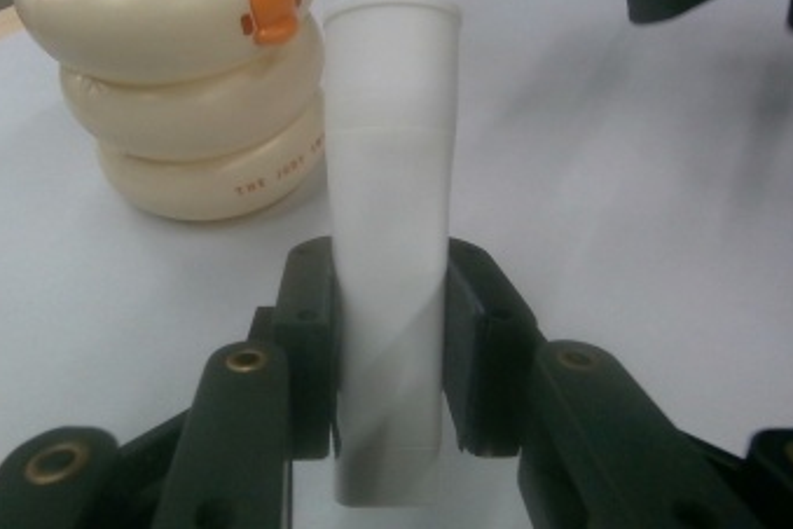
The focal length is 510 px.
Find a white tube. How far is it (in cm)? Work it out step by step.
Pixel: (391, 31)
Edges: (335, 248), (445, 248)
Apparent size = 445 - 335 = 110 px
Actual size: about 1.7 cm
Distance = focal length * actual size / apparent size = 510 * 1.7 / 110 = 7.9 cm
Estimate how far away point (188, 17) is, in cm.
14.6
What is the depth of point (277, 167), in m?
0.199
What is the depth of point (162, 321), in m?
0.184
